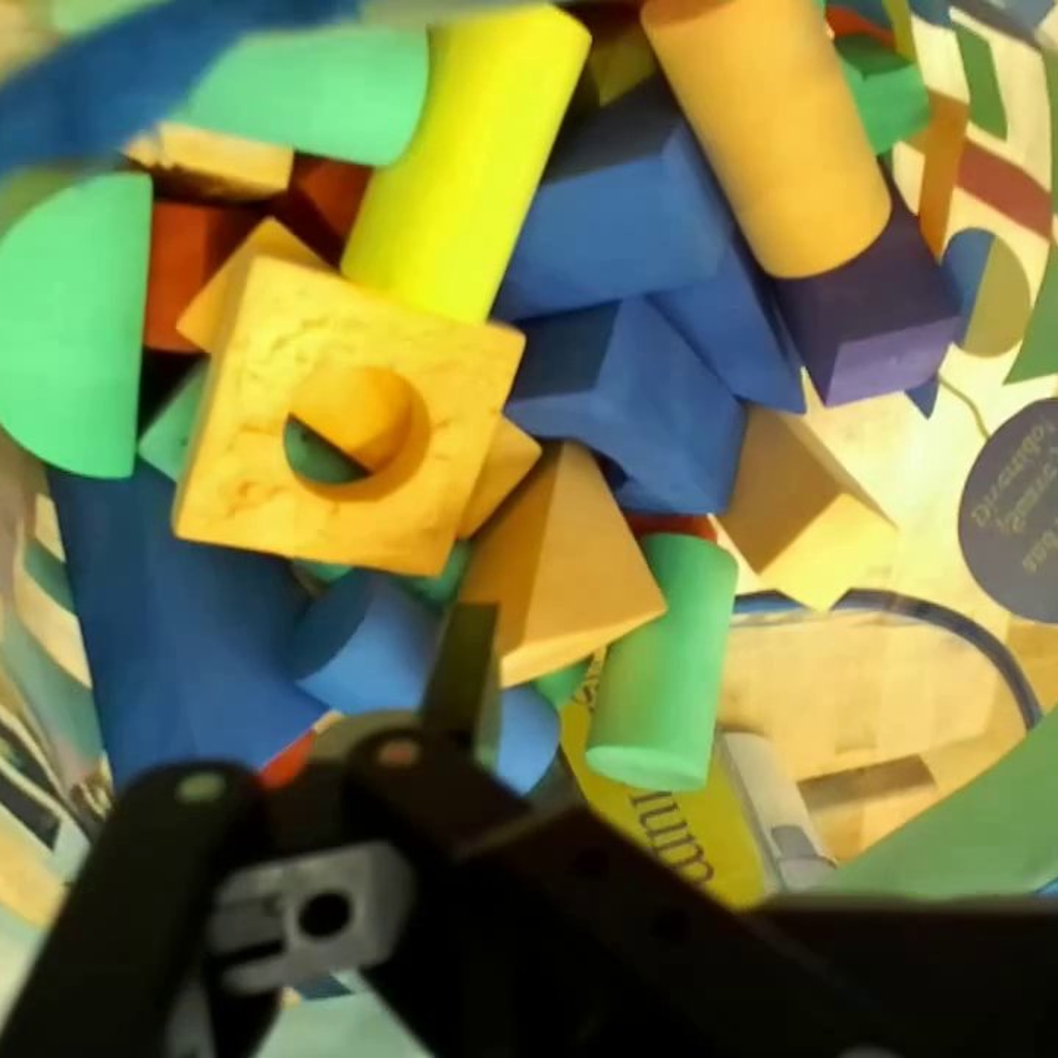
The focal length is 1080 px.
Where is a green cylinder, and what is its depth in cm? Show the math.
Location: (661, 678)
Edges: (642, 789), (684, 535)
Apparent size = √((684 - 642)² + (789 - 535)²) = 257 px
Physical size ≈ 8.0 cm
Distance = focal length × physical size / apparent size = 1080 × 8.0 / 257 = 33.6 cm
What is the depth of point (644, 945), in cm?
8.0
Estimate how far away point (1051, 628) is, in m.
0.299
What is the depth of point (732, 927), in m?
0.082
